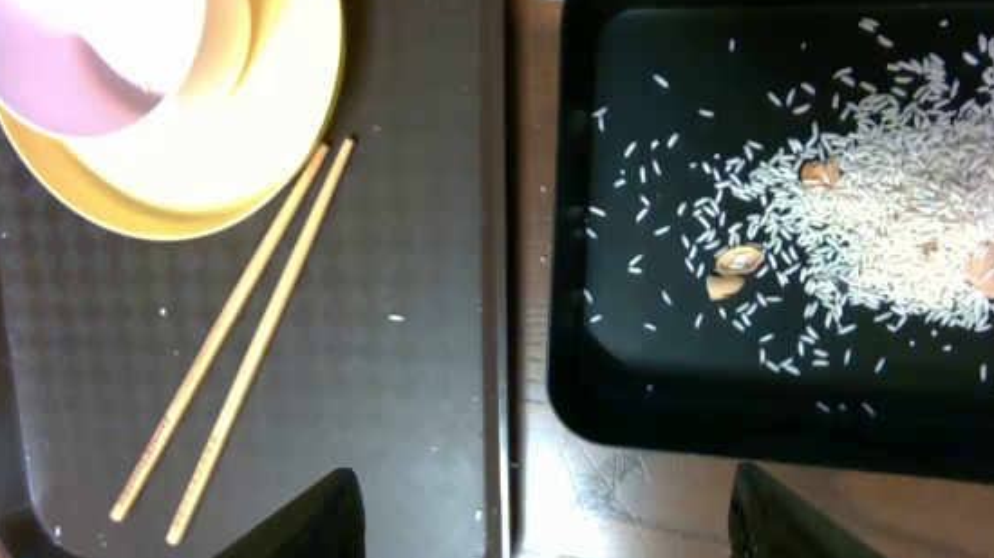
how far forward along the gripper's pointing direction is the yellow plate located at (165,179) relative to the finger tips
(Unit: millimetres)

About 214 millimeters.

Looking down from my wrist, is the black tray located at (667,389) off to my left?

No.

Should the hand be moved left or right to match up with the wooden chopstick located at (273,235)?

Left.

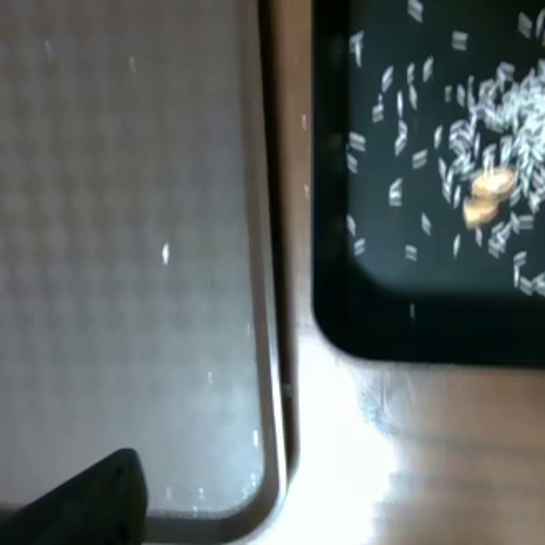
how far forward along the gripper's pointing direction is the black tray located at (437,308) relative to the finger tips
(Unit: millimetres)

About 160 millimeters.

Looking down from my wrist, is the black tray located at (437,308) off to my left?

No.

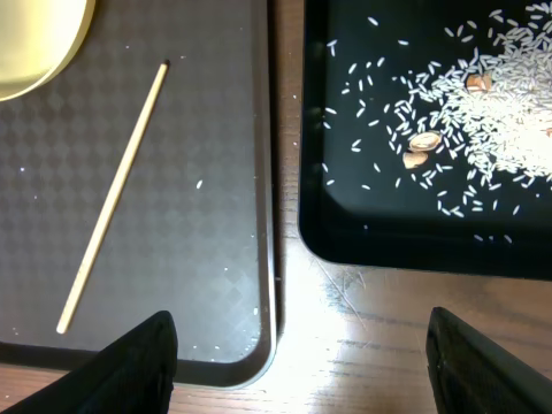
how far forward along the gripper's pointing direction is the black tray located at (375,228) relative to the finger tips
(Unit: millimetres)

About 157 millimeters.

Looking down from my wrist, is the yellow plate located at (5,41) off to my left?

Yes.

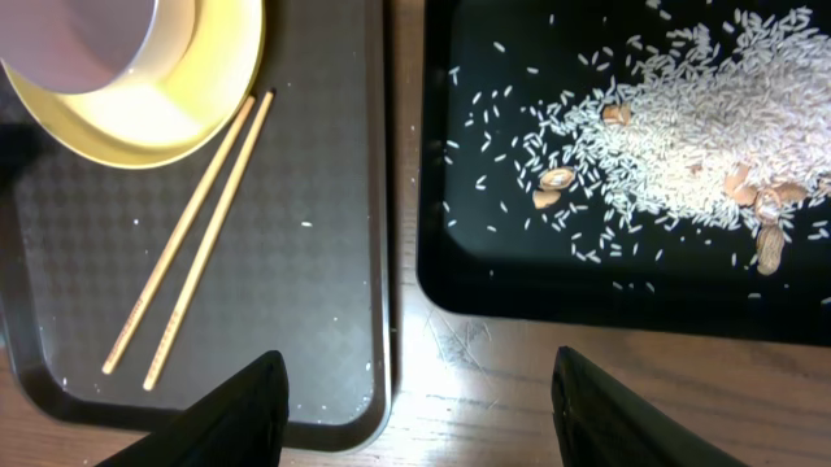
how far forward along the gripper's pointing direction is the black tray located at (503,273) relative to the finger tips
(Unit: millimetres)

About 155 millimeters.

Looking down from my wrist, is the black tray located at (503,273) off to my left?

No.

